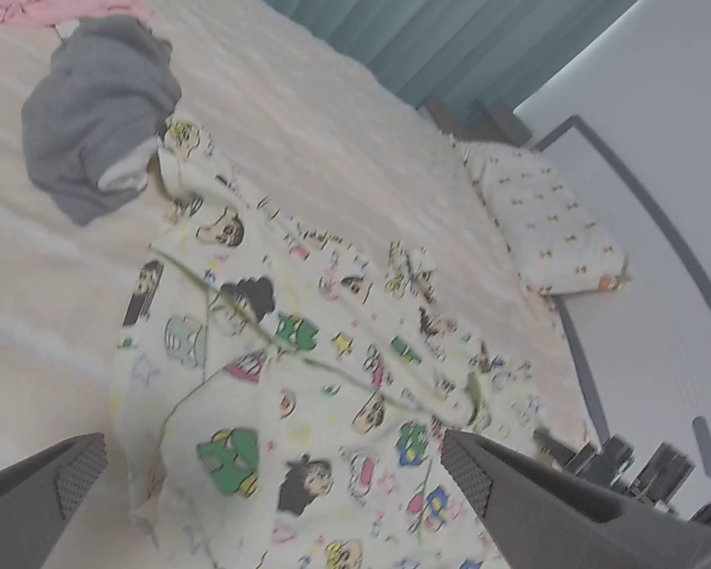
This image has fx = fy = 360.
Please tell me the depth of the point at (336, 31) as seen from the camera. Around 127.6 centimetres.
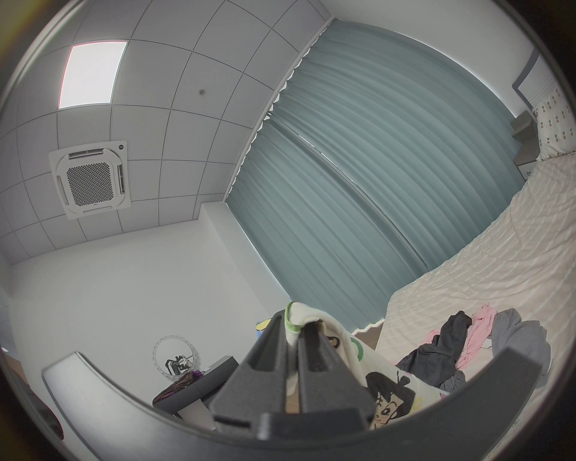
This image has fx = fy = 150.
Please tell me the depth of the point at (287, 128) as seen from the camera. Around 165.7 centimetres.
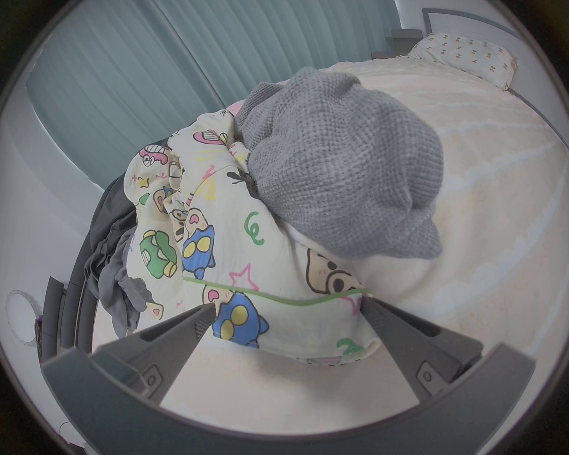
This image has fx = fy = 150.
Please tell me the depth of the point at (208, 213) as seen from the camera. Around 10.3 centimetres.
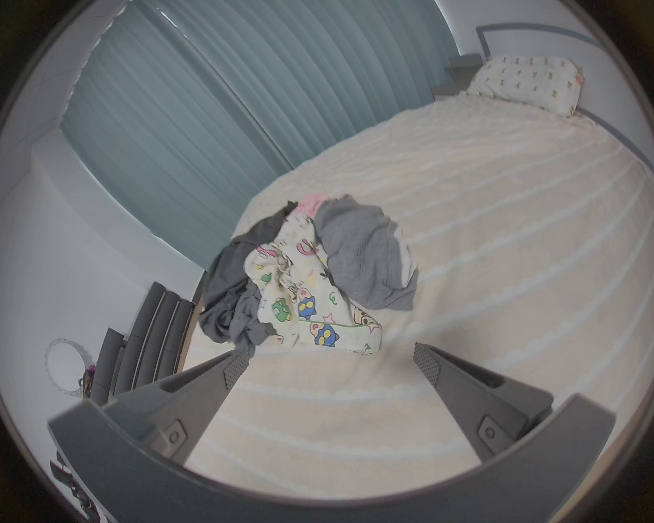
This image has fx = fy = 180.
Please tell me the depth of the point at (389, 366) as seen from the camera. Around 20.5 centimetres.
